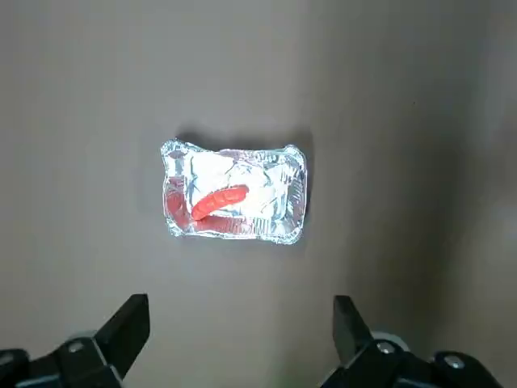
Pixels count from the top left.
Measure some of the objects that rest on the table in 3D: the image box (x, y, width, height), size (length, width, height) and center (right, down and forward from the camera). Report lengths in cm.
- aluminum foil tray: [161, 139, 146, 105], [22.8, 15.6, 3.6], [-3.8, -0.3, 51.3] cm

